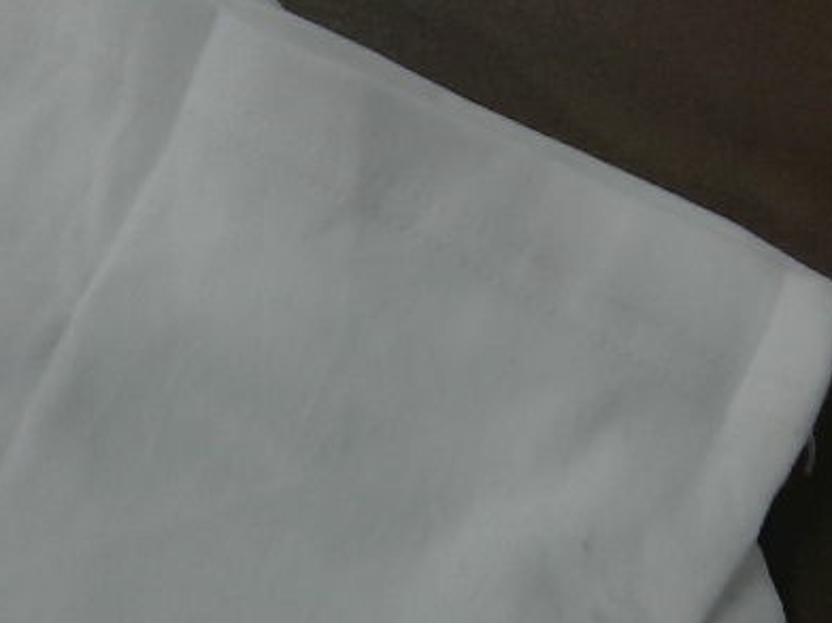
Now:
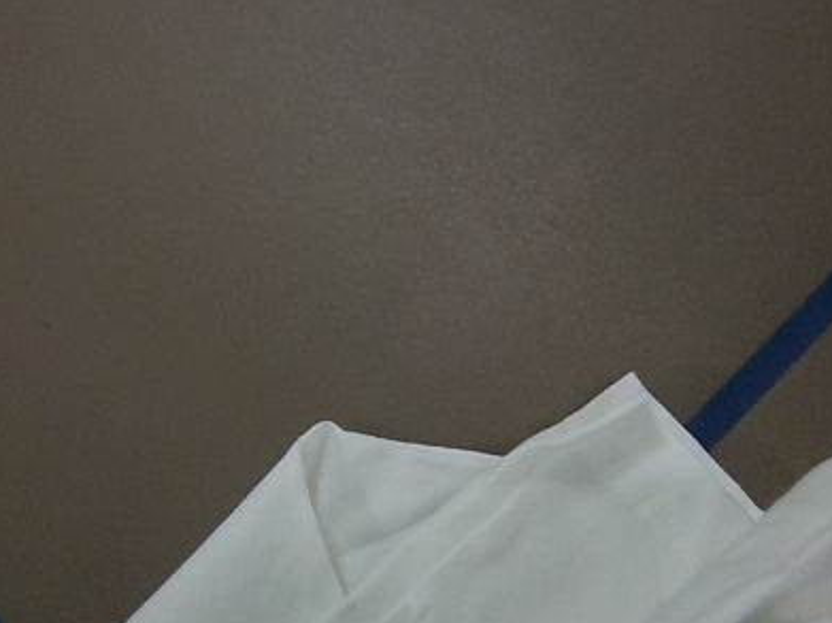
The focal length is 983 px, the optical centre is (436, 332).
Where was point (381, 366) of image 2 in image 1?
out of view
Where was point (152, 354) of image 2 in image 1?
out of view
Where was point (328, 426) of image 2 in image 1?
out of view
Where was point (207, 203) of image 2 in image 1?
out of view
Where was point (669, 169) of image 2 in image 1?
out of view
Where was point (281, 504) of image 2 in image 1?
out of view
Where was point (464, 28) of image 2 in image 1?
out of view
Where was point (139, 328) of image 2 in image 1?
out of view
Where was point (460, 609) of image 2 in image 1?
out of view
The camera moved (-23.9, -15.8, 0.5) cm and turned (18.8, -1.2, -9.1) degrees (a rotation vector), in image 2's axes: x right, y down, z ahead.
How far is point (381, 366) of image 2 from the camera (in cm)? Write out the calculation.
In image 1: out of view, so can't triangulate
Depth: about 30.7 cm
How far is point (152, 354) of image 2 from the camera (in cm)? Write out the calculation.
In image 1: out of view, so can't triangulate
Depth: about 32.8 cm
